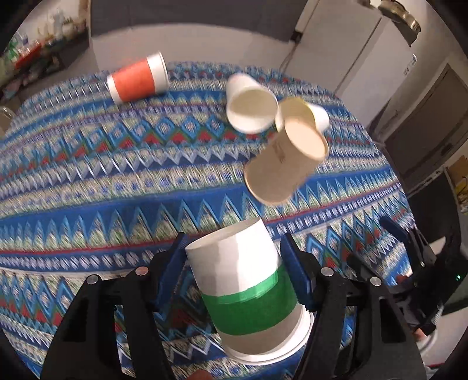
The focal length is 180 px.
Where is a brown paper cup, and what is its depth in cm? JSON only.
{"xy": [291, 157], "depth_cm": 15.3}
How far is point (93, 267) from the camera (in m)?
0.125
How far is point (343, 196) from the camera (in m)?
0.257
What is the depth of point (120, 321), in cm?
10.9
